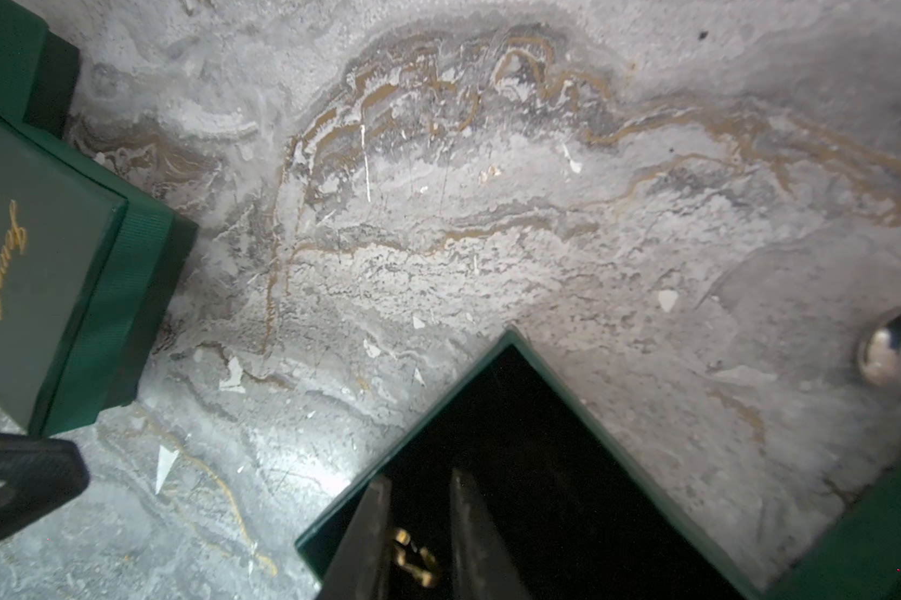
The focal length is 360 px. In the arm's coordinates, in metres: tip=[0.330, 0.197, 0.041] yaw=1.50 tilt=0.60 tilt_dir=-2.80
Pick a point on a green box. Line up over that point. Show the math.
Green box: at (57, 257)
Spot straight below the gripper: (450, 454)
Offset right in the picture ≈ -0.130 m
Offset up in the picture ≈ 0.061 m
Picture right, in the arm's axes = (cos(yaw), sin(yaw)) = (cos(1.50), sin(1.50)) = (0.071, 0.997)
Picture up, in the arm's axes = (-sin(yaw), cos(yaw)) = (-0.997, 0.071)
Move = offset right * picture right + offset up * picture up = -0.130 * (0.071, 0.997) + 0.061 * (-0.997, 0.071) = (-0.070, -0.125) m
Target = tip + move = (0.330, 0.197) + (-0.070, -0.125) = (0.260, 0.072) m
Length of the move = sqrt((-0.070)^2 + (-0.125)^2) = 0.143 m
Lined up before moving (within 0.02 m)? 0.143 >= 0.02, so no
